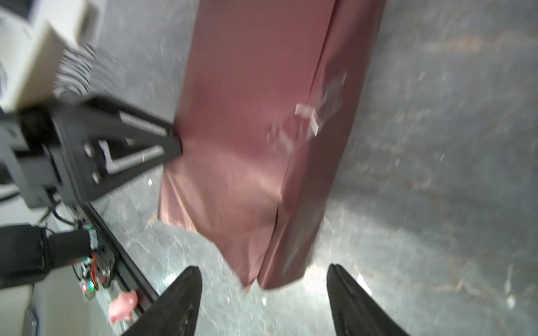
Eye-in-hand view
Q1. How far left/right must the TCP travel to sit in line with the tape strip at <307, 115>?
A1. right by 1.0in

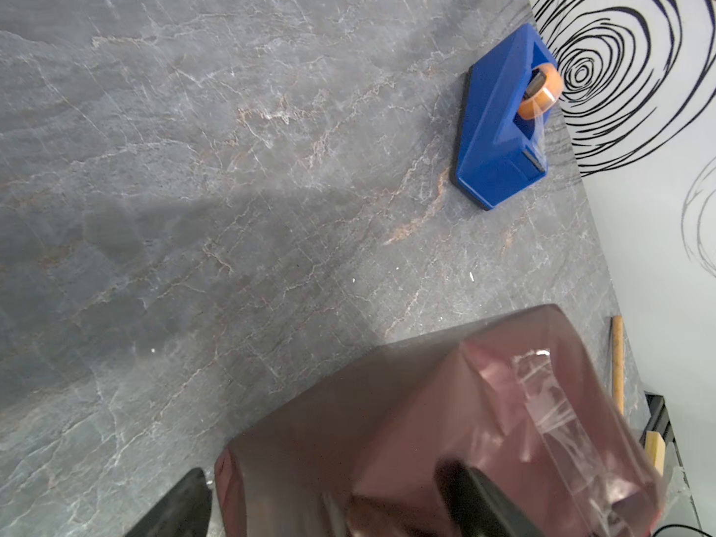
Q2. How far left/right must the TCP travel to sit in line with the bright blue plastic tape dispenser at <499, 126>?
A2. right by 5.9in

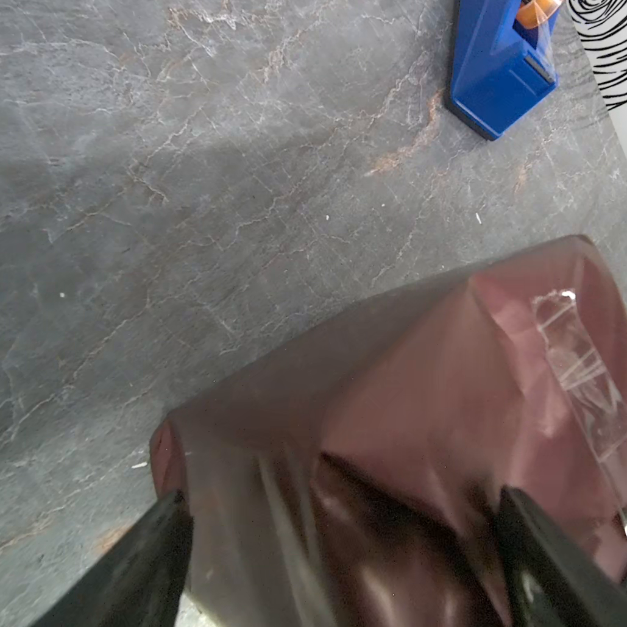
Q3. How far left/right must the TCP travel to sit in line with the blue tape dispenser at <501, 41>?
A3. right by 4.7in

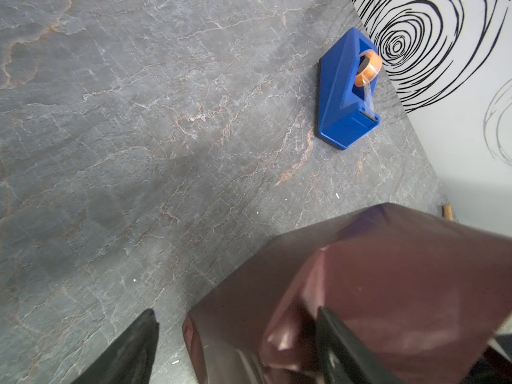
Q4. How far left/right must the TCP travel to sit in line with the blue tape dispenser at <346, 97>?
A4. right by 6.0in

